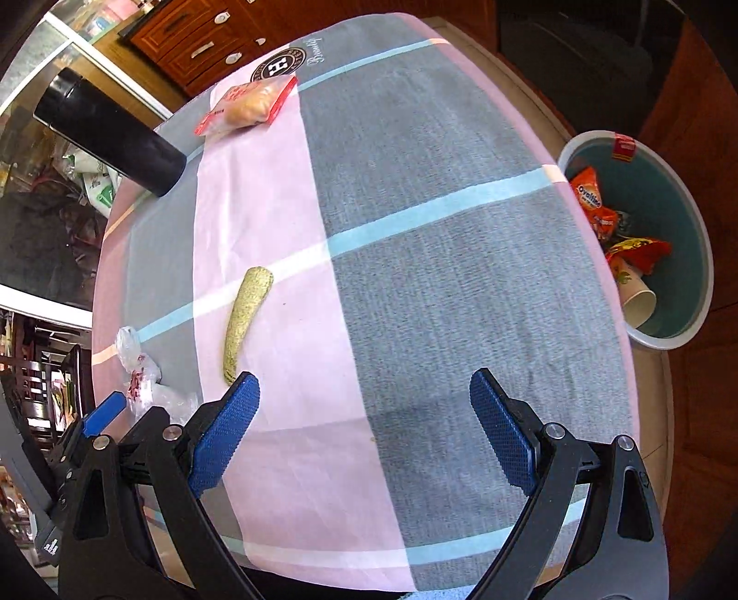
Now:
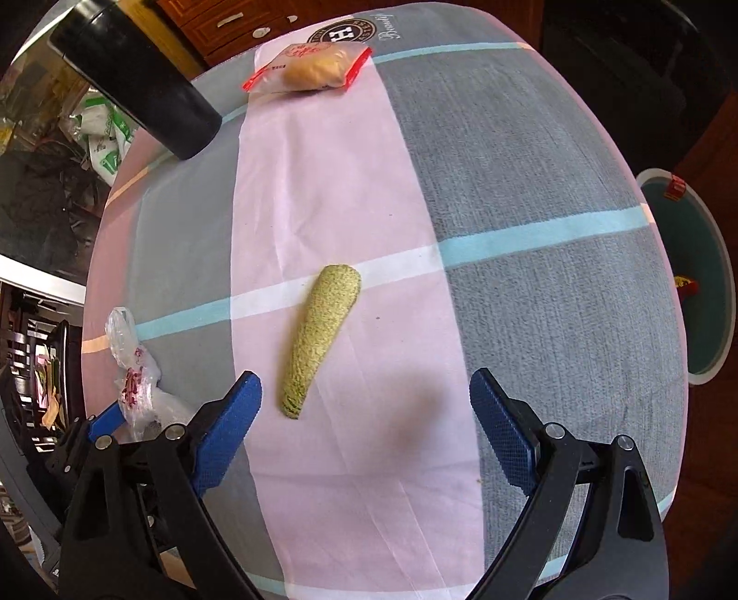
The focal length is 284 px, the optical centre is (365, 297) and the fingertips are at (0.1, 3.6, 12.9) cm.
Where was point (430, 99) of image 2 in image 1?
[335, 117]
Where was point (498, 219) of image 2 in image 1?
[378, 210]
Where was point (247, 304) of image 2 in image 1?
[203, 305]
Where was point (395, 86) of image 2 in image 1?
[308, 111]
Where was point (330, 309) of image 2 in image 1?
[247, 299]
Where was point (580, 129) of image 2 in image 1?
[475, 109]
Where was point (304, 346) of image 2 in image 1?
[232, 328]
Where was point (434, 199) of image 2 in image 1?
[326, 204]
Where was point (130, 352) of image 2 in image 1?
[134, 359]
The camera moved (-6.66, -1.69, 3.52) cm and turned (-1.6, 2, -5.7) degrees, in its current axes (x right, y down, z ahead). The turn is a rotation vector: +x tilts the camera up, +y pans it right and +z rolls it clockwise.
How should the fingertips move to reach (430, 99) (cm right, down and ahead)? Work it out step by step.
Same point in image 1: (335, 117)
Lens distortion: too large to triangulate
Estimated depth ≈ 17.2 cm
Right of the camera ≈ 4.9 cm
Down from the camera ≈ -14.9 cm
From the fingertips = (right, down, depth) - fingertips = (4.9, -14.9, 17.2) - (0.1, 3.6, 12.9) = (4.8, -18.5, 4.3) cm
Between the fingers? no
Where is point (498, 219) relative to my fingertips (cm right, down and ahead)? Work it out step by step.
Same point in image 1: (378, 210)
Lens distortion: too large to triangulate
Estimated depth ≈ 14.3 cm
Right of the camera ≈ 7.5 cm
Down from the camera ≈ -4.4 cm
From the fingertips = (right, down, depth) - fingertips = (7.5, -4.4, 14.3) - (0.1, 3.6, 12.9) = (7.4, -8.0, 1.4) cm
Between the fingers? no
